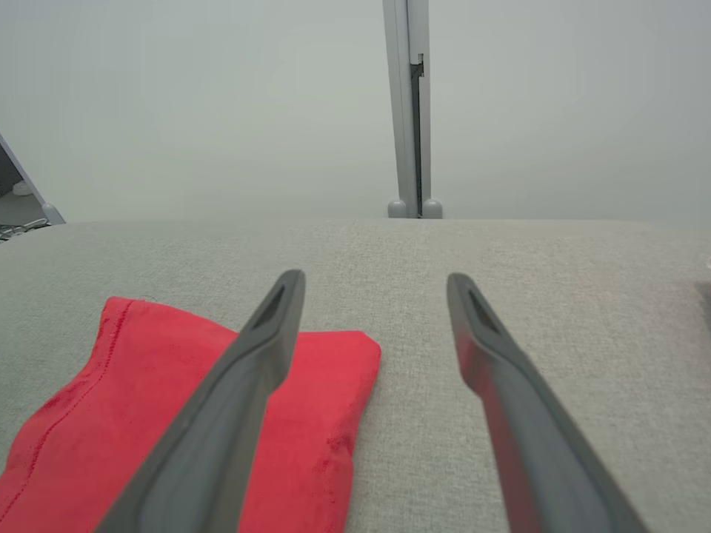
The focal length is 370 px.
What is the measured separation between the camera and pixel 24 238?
0.583 metres

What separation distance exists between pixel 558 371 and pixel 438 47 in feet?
1.727

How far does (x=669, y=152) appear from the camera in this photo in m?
0.540

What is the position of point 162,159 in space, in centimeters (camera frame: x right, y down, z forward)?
(-43.0, -24.0, 82.9)

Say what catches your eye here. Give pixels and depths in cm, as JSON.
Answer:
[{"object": "garment", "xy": [152, 414], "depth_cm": 22.5}]

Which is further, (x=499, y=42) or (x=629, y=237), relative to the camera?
(x=499, y=42)

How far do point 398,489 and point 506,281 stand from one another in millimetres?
196

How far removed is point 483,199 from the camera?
686mm

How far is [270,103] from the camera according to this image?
68.3cm

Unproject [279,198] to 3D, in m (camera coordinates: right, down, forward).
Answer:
(-0.166, -0.150, 0.806)

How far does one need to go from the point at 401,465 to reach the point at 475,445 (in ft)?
0.147

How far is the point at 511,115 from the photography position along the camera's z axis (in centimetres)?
58.3

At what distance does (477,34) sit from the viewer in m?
0.529

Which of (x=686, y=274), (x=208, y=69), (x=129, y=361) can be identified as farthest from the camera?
(x=208, y=69)

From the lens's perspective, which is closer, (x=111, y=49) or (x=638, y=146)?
(x=638, y=146)

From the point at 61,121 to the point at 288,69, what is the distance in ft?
1.930

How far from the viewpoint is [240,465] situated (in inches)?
2.63

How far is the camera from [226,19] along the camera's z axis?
615 millimetres
